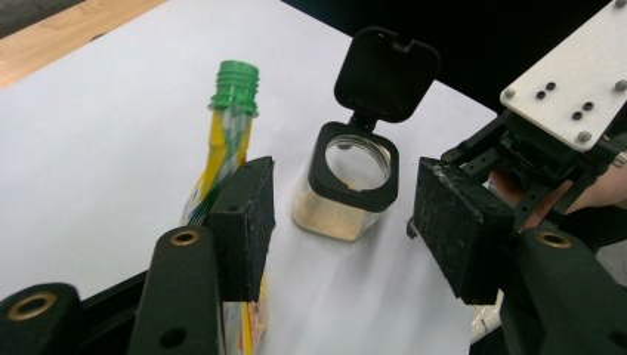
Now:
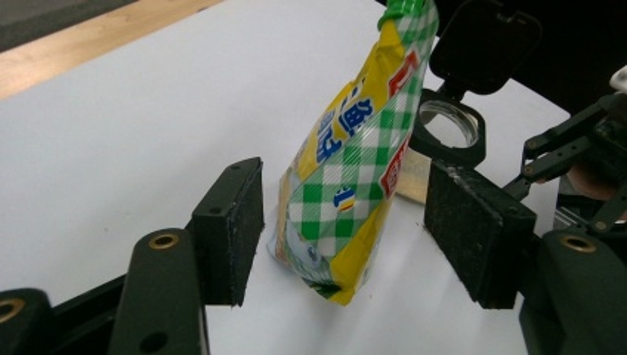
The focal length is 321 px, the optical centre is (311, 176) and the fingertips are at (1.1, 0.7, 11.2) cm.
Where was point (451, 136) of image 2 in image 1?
[367, 170]
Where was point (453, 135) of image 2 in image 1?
[369, 169]
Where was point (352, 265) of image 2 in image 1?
out of view
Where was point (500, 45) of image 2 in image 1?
[403, 73]
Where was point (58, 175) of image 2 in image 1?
out of view
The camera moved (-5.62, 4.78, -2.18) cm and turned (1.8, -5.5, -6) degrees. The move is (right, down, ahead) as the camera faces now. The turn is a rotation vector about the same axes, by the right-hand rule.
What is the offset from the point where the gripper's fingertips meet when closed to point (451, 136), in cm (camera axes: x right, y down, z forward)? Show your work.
Match in image 1: (367, 170)
Lens distortion: small
With the camera's turn undone = (367, 170) rotated by (-1.8, 5.5, 6) degrees = (399, 188)
Disparity in x = 399 - 451 = -52 px
Pixels from centre = 399 - 311 = 88 px
Depth = (focal length × move right - pixels from centre × move ahead) / disparity = (321 × (-5.62) - 88 × (-2.18)) / (-52) = (-1804.02 - (-191.84)) / (-52) = -1612.18 / (-52) = 31.0 cm
Right of the camera = (x - centre x) × depth / focal length = (451 - 311) × 31.0 / 321 = 13.5 cm
Down from the camera = (y - centre y) × depth / focal length = (136 - 176) × 31.0 / 321 = -3.9 cm
From the fingertips = (right, down, depth) - fingertips = (13.5, -3.9, 31.0) - (1.1, 0.7, 11.2) = (12.4, -4.6, 19.8) cm
Would closing now pinch that exact spot? no
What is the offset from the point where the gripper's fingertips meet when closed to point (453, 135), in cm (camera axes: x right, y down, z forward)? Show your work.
Match in image 1: (369, 169)
Lens distortion: small
With the camera's turn undone = (369, 169) rotated by (-1.8, 5.5, 6) degrees = (401, 187)
Disparity in x = 401 - 453 = -52 px
Pixels from centre = 401 - 311 = 90 px
Depth = (focal length × move right - pixels from centre × move ahead) / disparity = (321 × (-5.62) - 90 × (-2.18)) / (-52) = (-1804.02 - (-196.2)) / (-52) = -1607.82 / (-52) = 30.9 cm
Right of the camera = (x - centre x) × depth / focal length = (453 - 311) × 30.9 / 321 = 13.7 cm
Down from the camera = (y - centre y) × depth / focal length = (135 - 176) × 30.9 / 321 = -3.9 cm
From the fingertips = (right, down, depth) - fingertips = (13.7, -3.9, 30.9) - (1.1, 0.7, 11.2) = (12.6, -4.6, 19.7) cm
Would closing now pinch that exact spot? no
